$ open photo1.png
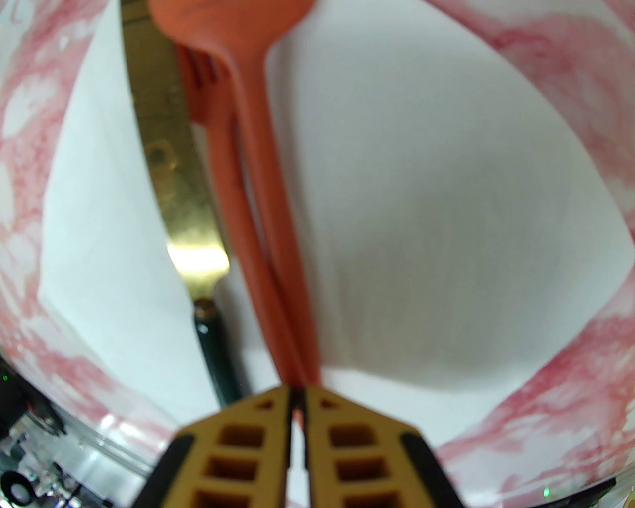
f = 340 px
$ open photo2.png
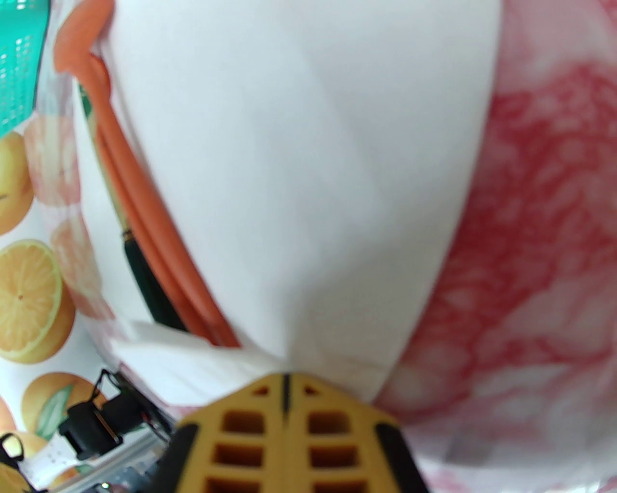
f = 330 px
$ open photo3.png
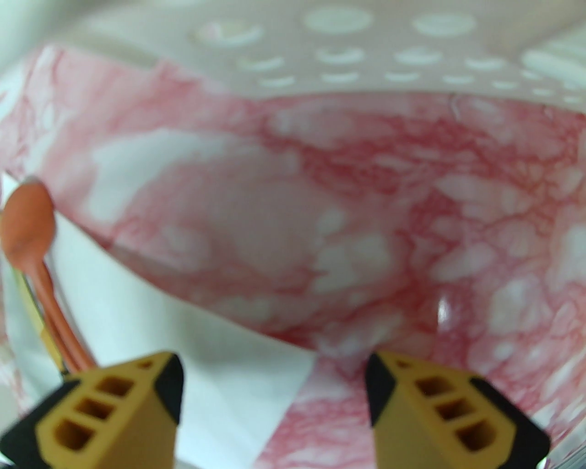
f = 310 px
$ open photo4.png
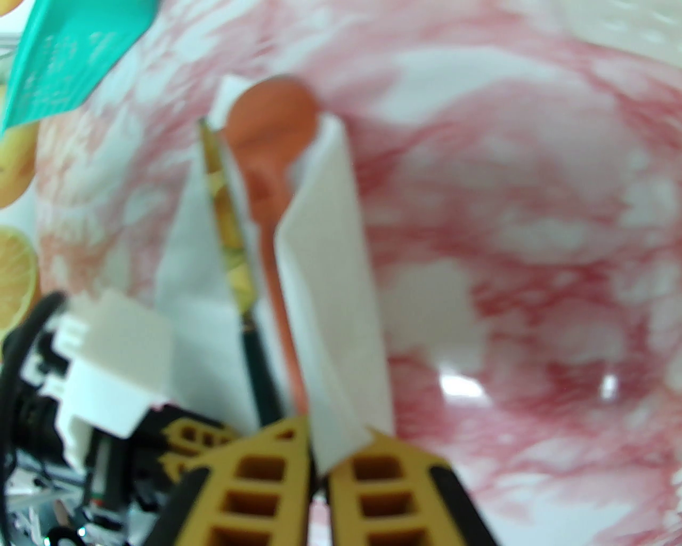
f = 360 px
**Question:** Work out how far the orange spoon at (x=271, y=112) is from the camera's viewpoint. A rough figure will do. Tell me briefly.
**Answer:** The orange spoon at (x=271, y=112) sits 13 centimeters from the camera.

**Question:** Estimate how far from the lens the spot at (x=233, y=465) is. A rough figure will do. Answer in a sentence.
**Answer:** The distance from the camera to the spot at (x=233, y=465) is 6 centimeters.

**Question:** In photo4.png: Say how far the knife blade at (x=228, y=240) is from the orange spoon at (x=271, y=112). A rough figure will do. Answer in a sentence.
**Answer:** The vector from the knife blade at (x=228, y=240) to the orange spoon at (x=271, y=112) has a length of 7 centimeters.

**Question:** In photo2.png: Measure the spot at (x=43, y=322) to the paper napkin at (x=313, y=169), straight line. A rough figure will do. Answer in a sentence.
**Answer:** The distance separating the spot at (x=43, y=322) and the paper napkin at (x=313, y=169) is roughly 79 centimeters.

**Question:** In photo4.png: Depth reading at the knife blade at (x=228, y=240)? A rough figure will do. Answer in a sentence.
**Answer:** By my estimate, the knife blade at (x=228, y=240) is 17 centimeters from the camera.

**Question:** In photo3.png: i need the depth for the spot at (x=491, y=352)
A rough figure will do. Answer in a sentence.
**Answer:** Measured from the camera, the spot at (x=491, y=352) is 8 centimeters away.

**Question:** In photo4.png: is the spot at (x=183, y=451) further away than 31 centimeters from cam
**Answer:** nope

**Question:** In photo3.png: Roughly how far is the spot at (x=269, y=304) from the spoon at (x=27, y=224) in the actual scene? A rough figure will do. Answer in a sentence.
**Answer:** The estimated distance from the spoon at (x=27, y=224) to the spot at (x=269, y=304) is 12 centimeters.

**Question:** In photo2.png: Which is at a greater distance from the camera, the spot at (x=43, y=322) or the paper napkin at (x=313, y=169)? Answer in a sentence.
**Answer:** For the spot at (x=43, y=322) versus the paper napkin at (x=313, y=169), the deeper object is the spot at (x=43, y=322).

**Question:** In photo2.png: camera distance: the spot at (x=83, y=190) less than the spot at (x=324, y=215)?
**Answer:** nope

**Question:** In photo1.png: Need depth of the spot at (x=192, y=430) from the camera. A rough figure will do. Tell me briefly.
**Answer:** The camera depth at the spot at (x=192, y=430) is 6 centimeters.

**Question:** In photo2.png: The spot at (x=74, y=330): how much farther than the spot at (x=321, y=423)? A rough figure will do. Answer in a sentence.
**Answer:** Depth-wise, the spot at (x=74, y=330) exceeds the spot at (x=321, y=423) by 54 centimeters.

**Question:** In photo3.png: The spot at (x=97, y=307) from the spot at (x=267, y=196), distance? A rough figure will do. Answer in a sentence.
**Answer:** The vector from the spot at (x=97, y=307) to the spot at (x=267, y=196) has a length of 9 centimeters.

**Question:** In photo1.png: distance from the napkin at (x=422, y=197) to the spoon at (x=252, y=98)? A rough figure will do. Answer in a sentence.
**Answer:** The napkin at (x=422, y=197) and the spoon at (x=252, y=98) sit about 5 centimeters from each other.

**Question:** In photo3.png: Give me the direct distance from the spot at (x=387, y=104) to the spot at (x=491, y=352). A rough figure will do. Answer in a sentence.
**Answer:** Taking depth into account, the spot at (x=387, y=104) and the spot at (x=491, y=352) are 10 centimeters apart.

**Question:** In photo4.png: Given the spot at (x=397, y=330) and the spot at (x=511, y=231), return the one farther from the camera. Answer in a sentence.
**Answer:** Out of the spot at (x=397, y=330) and the spot at (x=511, y=231), the one further from the camera is the spot at (x=397, y=330).

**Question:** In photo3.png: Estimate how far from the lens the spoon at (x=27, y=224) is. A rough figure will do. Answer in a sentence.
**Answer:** Looking through the camera, the spoon at (x=27, y=224) is about 10 centimeters away.

